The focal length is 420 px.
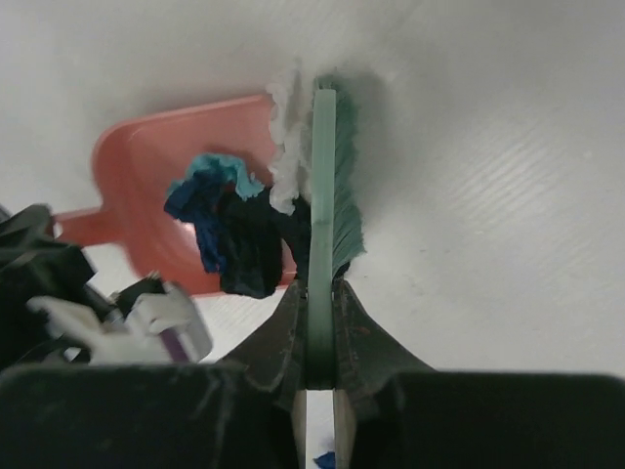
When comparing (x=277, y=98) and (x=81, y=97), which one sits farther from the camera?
(x=81, y=97)

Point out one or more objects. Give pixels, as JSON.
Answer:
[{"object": "white scrap", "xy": [285, 147]}, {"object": "green brush", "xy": [325, 166]}]

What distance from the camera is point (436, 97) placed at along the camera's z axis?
24.7cm

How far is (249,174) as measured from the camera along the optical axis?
0.29 m

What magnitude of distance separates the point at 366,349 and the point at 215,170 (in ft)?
0.77

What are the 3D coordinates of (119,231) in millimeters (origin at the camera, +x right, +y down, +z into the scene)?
(-141, -3, 309)

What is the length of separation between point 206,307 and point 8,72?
0.24 metres

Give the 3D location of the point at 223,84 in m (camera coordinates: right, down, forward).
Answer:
(-0.060, -0.101, 0.282)

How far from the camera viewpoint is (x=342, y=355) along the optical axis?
0.08m

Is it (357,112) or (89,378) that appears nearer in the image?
(89,378)

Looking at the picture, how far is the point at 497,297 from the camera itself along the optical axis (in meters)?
0.29

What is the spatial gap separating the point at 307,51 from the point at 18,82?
239 millimetres

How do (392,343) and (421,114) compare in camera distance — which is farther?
(421,114)

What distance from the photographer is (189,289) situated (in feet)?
1.12

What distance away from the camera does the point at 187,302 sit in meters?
0.21

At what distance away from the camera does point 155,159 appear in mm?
312

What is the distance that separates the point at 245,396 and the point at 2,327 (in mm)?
222

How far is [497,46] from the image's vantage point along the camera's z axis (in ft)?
0.74
